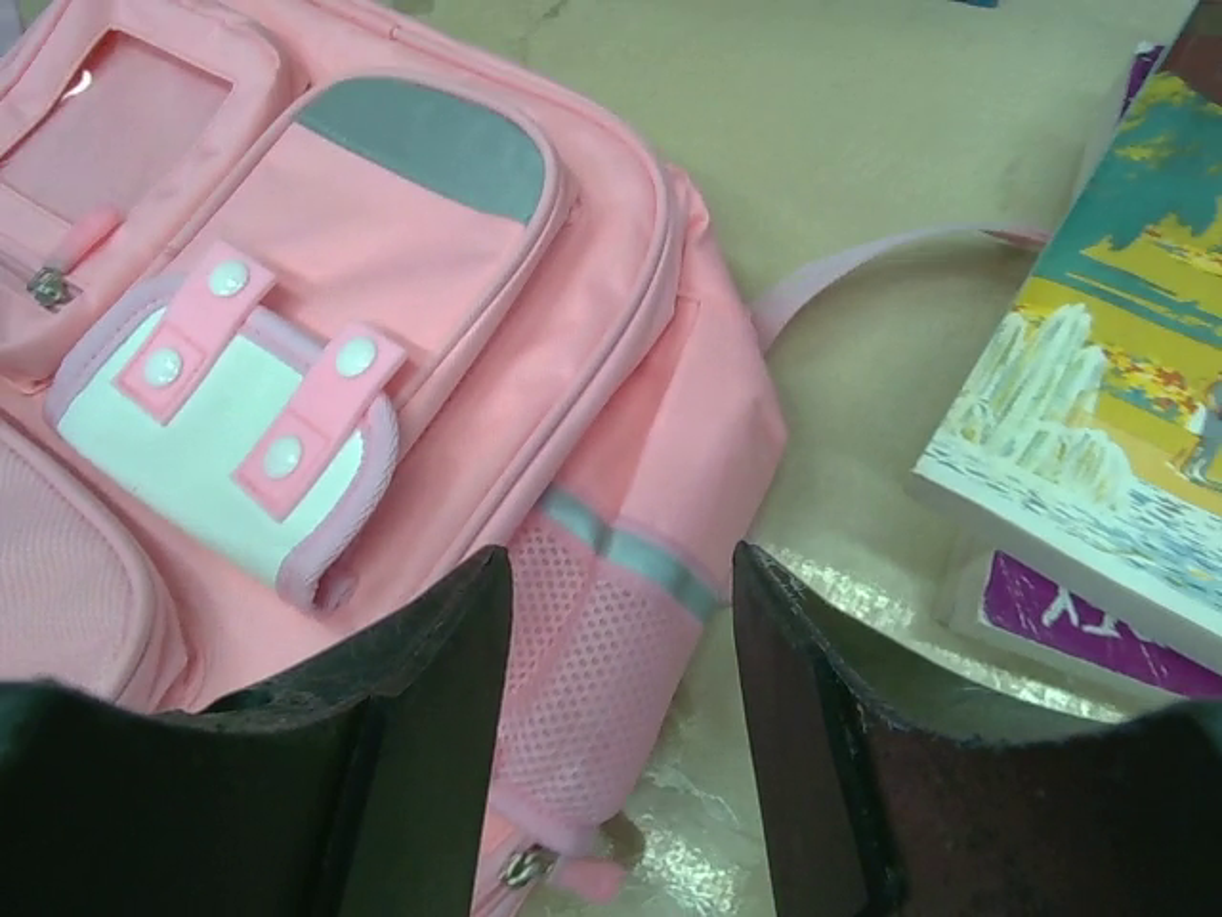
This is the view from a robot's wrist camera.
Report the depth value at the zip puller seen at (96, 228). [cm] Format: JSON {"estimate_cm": 24.6}
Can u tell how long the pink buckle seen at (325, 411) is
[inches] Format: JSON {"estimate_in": 2.2}
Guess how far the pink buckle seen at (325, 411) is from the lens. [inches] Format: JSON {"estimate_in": 8.0}
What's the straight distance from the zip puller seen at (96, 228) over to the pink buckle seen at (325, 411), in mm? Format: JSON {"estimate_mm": 122}
